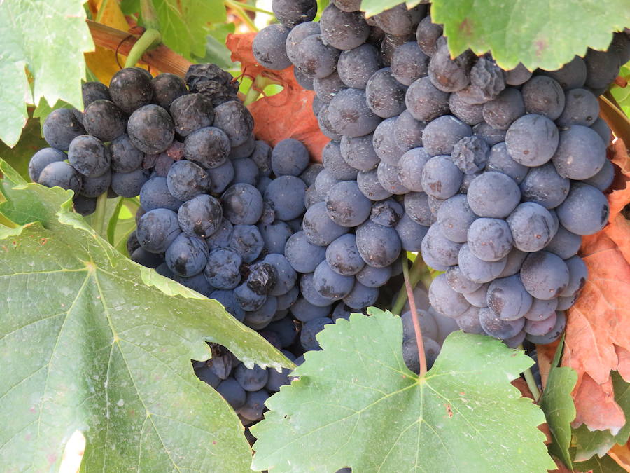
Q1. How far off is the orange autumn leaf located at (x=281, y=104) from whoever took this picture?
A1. About 32.9 centimetres.

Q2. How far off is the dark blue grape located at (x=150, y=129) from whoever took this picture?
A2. About 29.7 centimetres.

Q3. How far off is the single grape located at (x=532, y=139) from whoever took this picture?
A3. About 25.0 centimetres.

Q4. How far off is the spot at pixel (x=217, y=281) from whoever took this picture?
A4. About 30.4 centimetres.

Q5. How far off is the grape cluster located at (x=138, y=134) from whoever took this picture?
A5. About 29.8 centimetres.

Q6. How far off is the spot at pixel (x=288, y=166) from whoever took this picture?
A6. About 31.7 centimetres.

